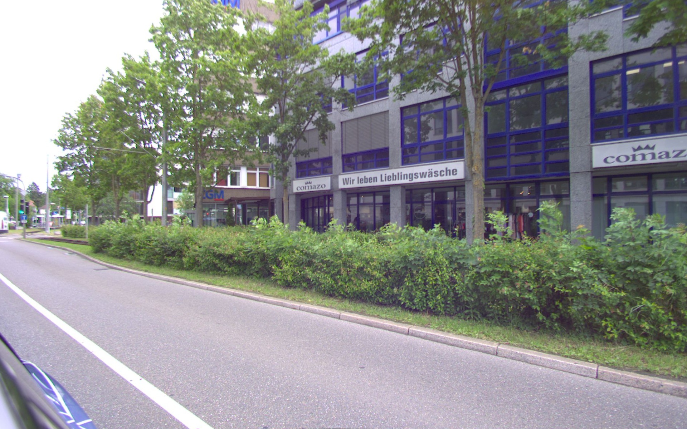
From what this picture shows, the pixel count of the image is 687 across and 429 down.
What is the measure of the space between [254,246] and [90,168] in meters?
38.4

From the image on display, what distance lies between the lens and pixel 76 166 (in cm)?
3429

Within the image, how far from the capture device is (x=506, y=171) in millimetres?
14500

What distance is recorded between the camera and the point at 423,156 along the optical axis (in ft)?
53.7

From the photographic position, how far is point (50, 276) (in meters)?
10.7

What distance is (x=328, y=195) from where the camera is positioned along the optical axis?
2364 cm

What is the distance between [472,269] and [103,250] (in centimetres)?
1767

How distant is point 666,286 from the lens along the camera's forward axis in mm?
3643

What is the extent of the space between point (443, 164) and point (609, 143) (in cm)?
574

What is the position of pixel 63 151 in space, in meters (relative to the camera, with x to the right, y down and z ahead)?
(-26.96, -5.92, 35.03)

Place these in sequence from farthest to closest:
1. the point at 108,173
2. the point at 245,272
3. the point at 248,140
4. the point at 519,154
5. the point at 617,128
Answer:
the point at 108,173 → the point at 248,140 → the point at 519,154 → the point at 617,128 → the point at 245,272

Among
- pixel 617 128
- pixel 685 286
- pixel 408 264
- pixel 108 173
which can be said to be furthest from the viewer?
pixel 108 173

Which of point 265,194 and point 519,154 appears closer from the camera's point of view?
point 519,154

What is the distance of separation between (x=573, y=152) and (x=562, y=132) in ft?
4.01

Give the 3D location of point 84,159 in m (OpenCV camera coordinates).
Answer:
(-23.68, -4.90, 33.40)

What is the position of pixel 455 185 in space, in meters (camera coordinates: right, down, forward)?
(5.90, -1.35, 17.99)

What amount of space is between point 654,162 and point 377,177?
33.8ft

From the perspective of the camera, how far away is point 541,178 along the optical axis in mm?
15540

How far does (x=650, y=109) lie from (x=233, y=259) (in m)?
13.5

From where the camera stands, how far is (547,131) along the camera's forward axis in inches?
534

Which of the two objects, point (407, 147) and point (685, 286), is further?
point (407, 147)

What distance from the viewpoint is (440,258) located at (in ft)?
17.5

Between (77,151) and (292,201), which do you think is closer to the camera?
(292,201)
